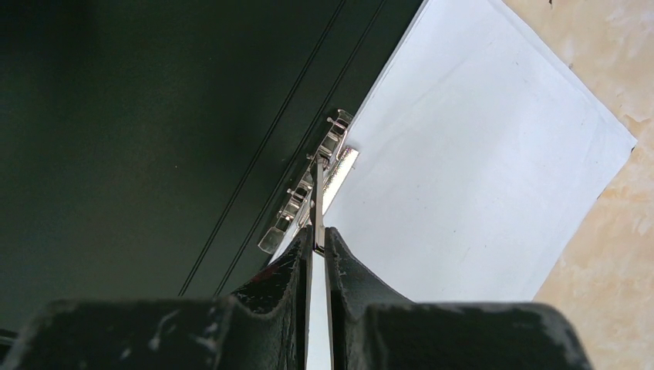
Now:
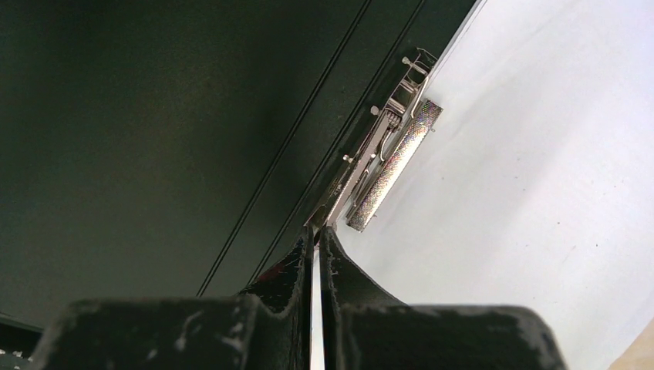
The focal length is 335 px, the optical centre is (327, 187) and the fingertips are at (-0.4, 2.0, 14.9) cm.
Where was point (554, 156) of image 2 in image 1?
[445, 182]
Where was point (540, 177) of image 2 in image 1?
[436, 198]
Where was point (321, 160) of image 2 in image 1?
[271, 192]
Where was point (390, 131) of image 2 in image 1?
[322, 169]
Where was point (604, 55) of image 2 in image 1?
[473, 112]
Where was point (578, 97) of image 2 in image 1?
[458, 141]
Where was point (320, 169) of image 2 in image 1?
[270, 198]
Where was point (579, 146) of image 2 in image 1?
[463, 174]
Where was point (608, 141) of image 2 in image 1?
[484, 170]
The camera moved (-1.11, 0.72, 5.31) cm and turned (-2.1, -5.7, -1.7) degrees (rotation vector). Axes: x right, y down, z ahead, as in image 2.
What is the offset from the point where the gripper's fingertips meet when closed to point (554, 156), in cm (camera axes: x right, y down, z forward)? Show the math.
Match in image 1: (445, 182)
Lens distortion: small
Corrected for the turn = (445, 182) rotated by (2.1, 5.7, 1.7) degrees = (484, 173)
Shift in x = 484 − 554 = -70 px
Pixels from centre = 484 − 327 = 157 px
Depth = (focal length × move right − pixels from centre × move ahead) ÷ shift = (335 × (-1.11) − 157 × 5.31) ÷ (-70) = (-371.85 − 833.67) ÷ (-70) = -1205.52 ÷ (-70) = 17.2 cm
Right of the camera ≈ 11.8 cm
Down from the camera ≈ -1.6 cm
From the fingertips = (right, down, depth) − fingertips = (11.8, -1.6, 17.2) − (-0.4, 2.0, 14.9) = (12.2, -3.6, 2.3) cm
If I closed now, would that point be between the fingertips? no
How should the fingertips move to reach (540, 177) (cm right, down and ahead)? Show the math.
Match in image 1: (436, 198)
Lens distortion: small
Corrected for the turn = (436, 198) rotated by (2.1, 5.7, 1.7) degrees = (474, 190)
Shift in x = 474 − 540 = -66 px
Pixels from centre = 474 − 327 = 147 px
Depth = (focal length × move right − pixels from centre × move ahead) ÷ shift = (335 × (-1.11) − 147 × 5.31) ÷ (-66) = (-371.85 − 780.57) ÷ (-66) = -1152.42 ÷ (-66) = 17.5 cm
Right of the camera = (x − centre x) × depth ÷ focal length = (540 − 327) × 17.5 ÷ 335 = 11.1 cm
Down from the camera = (y − centre y) × depth ÷ focal length = (177 − 187) × 17.5 ÷ 335 = -0.5 cm
From the fingertips = (right, down, depth) − fingertips = (11.1, -0.5, 17.5) − (-0.4, 2.0, 14.9) = (11.5, -2.5, 2.6) cm
If I closed now, would that point be between the fingertips? no
